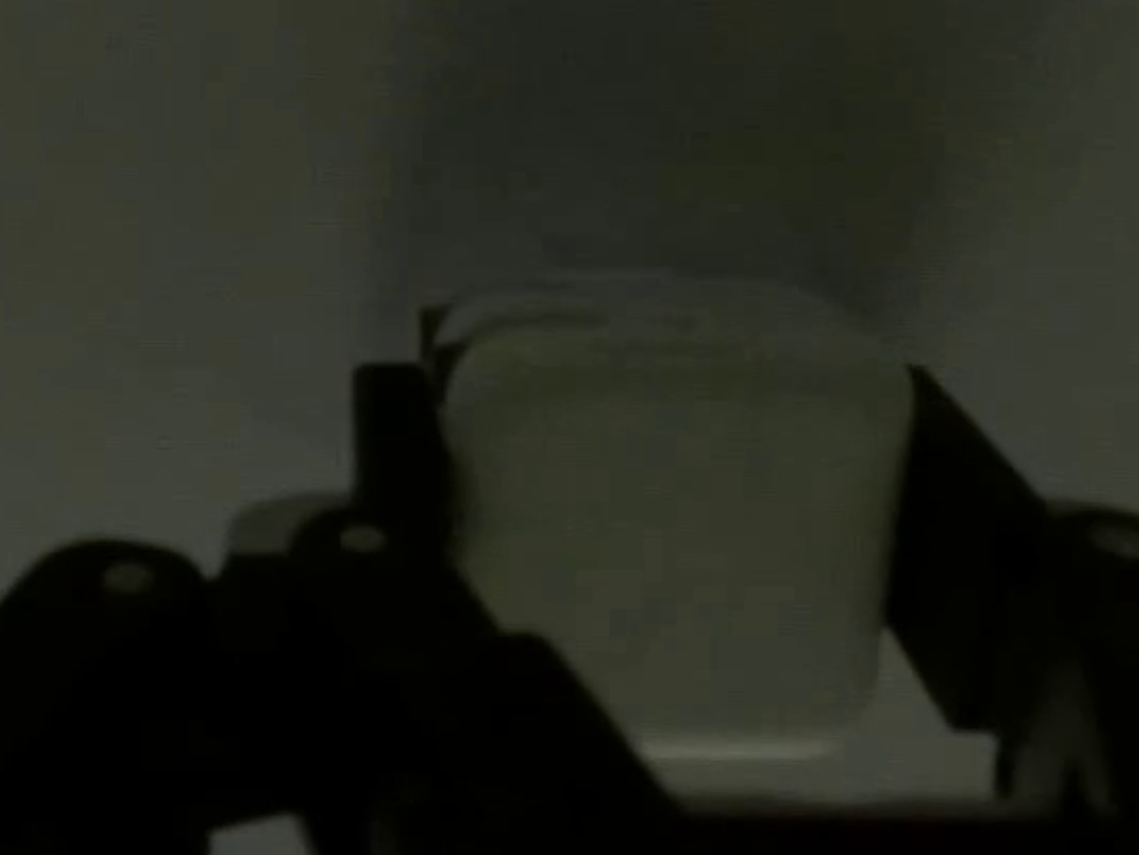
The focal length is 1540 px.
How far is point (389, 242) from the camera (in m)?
0.179
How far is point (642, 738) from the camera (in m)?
0.153
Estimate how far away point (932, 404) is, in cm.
15.5
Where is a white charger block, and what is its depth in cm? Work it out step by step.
Pixel: (677, 412)
Endpoints: (668, 280), (705, 764)
Apparent size = sqrt((705 - 668)^2 + (764 - 280)^2) = 485 px
Actual size: about 4.9 cm
Distance = focal length * actual size / apparent size = 1540 * 4.9 / 485 = 15.6 cm
